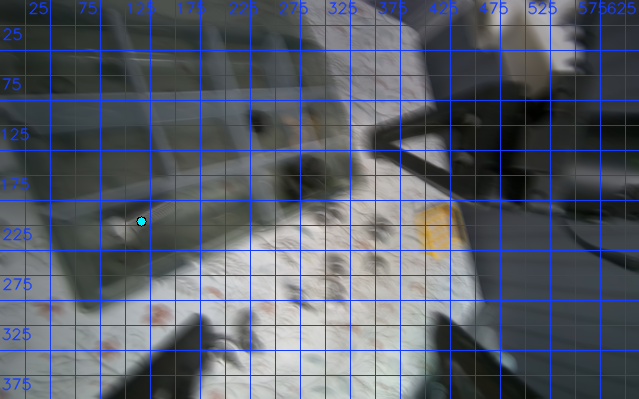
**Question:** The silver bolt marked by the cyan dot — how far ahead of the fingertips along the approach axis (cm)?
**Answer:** 10 centimeters more.

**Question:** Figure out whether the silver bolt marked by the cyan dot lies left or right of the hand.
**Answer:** Left for the silver bolt marked by the cyan dot.

